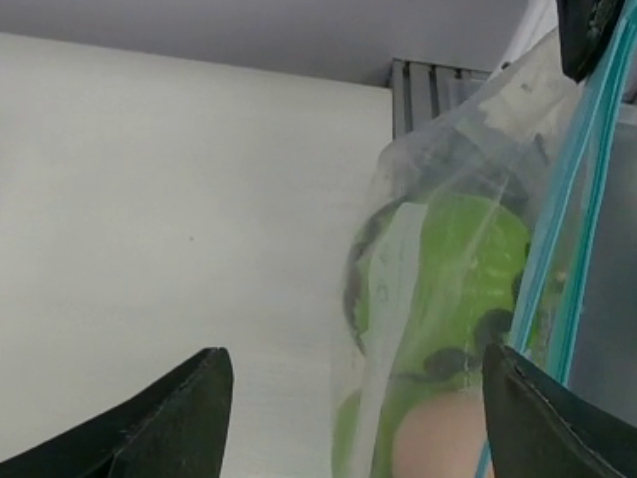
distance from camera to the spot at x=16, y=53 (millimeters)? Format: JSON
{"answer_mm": 684}
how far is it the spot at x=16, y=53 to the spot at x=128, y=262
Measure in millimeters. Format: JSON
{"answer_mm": 301}
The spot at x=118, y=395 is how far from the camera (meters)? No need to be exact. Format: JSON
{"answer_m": 0.45}
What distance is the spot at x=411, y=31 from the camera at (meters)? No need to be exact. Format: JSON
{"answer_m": 0.72}
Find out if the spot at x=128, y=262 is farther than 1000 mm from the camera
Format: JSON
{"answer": false}
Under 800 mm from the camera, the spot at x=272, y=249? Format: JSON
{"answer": true}
